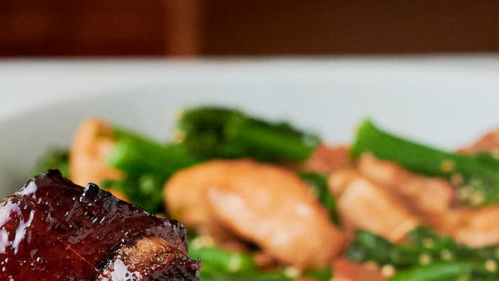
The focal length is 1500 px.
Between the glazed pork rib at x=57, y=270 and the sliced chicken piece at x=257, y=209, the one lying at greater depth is the sliced chicken piece.
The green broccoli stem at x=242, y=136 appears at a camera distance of 20.0 in.
